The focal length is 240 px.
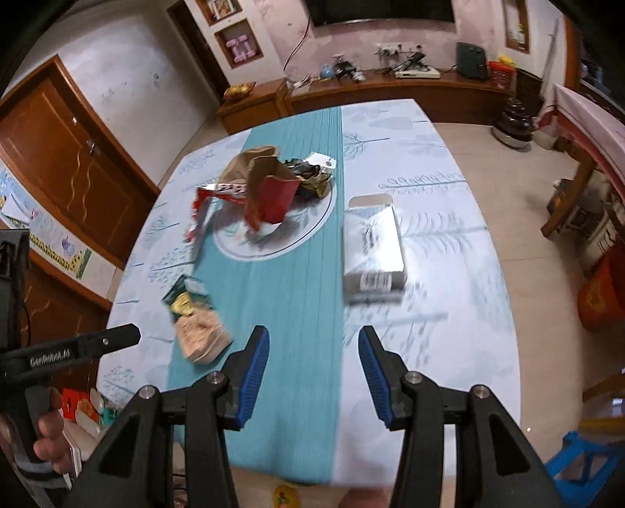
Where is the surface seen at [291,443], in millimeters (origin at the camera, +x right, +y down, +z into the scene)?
(-21, 167, 184)

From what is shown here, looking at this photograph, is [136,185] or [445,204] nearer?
[445,204]

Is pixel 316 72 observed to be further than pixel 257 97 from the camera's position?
Yes

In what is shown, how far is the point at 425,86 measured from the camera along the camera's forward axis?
1114 millimetres

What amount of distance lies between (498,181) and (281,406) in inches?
58.06

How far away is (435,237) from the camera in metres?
0.245

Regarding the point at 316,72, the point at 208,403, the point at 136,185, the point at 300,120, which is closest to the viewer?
the point at 208,403

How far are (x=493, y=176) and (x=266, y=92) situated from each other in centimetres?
151.8

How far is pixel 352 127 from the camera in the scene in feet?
1.304

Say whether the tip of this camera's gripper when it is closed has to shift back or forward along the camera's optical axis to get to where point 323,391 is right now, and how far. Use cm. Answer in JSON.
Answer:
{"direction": "forward", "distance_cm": 7.4}

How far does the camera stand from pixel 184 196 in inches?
17.68

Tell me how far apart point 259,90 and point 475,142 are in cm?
154.2

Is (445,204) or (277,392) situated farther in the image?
(445,204)

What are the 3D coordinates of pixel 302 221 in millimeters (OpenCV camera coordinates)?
(-14, -62, 310)

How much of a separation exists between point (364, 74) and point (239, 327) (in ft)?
6.156

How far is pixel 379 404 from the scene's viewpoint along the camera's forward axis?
79 mm

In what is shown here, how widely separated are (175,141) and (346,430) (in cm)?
297.2

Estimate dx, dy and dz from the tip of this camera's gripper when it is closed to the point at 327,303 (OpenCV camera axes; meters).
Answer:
(0.014, -0.001, 0.117)

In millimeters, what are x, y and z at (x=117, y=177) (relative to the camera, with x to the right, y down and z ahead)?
(-1831, -853, 1548)

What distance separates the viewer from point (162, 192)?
0.511m

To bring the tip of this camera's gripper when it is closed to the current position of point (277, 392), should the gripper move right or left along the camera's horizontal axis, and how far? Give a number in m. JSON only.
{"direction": "left", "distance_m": 0.037}

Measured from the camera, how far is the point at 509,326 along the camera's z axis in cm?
17.4

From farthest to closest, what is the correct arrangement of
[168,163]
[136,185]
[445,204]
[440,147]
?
[168,163] → [136,185] → [440,147] → [445,204]

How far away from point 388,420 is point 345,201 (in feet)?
0.917

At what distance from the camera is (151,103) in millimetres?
1627

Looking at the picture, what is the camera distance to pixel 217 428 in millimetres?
56

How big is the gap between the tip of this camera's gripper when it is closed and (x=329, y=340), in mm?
104
